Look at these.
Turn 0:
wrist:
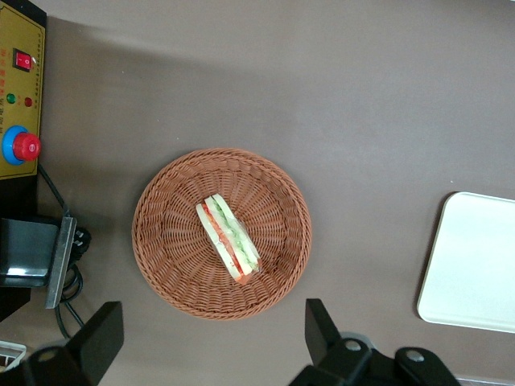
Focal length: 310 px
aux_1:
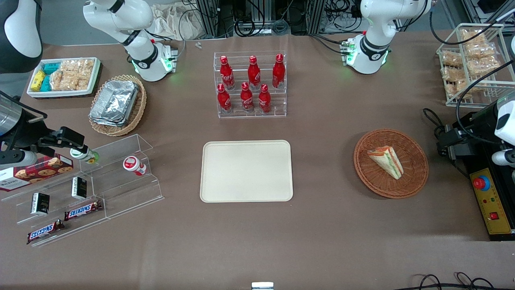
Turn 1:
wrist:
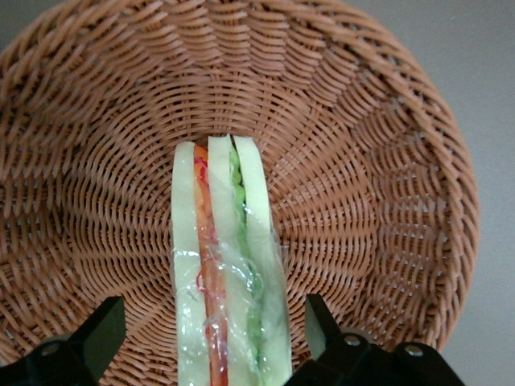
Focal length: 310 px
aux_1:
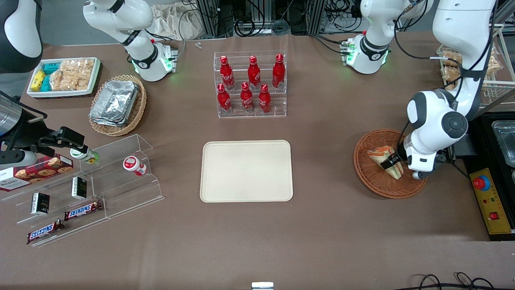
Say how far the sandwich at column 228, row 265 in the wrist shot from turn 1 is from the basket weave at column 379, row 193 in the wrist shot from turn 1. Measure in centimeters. Around 11.2 cm, point to point.
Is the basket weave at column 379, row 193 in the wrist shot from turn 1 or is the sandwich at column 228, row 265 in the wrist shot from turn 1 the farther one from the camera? Farther: the basket weave
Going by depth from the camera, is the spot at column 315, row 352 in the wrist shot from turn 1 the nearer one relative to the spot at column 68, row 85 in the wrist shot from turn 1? yep
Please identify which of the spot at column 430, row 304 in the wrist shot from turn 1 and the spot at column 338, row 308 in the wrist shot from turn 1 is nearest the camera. The spot at column 430, row 304 in the wrist shot from turn 1 is closer.
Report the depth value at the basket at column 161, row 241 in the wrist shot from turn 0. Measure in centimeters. Roughly 54.7 cm from the viewpoint.
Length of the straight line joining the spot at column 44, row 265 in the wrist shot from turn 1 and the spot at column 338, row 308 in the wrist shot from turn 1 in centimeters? roughly 20.5 cm
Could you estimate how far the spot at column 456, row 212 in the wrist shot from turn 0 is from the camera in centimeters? Around 58.7 cm.
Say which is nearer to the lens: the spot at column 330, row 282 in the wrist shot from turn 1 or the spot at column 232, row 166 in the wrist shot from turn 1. The spot at column 232, row 166 in the wrist shot from turn 1 is the nearer one.
